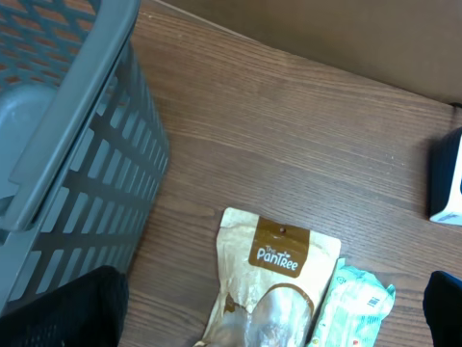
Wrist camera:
### What two moves in the plane perpendicular to the gripper's axis would put the TCP in line with the green packet? Give it in mm. No need to be exact. Don't use digits.
right by one hundred three millimetres; down by two hundred thirty millimetres

### How far ahead of your fingertips is the green packet, counting only the way the gripper faces? Give it in mm. No need to be exact. Don't use digits.
one hundred ninety-eight millimetres

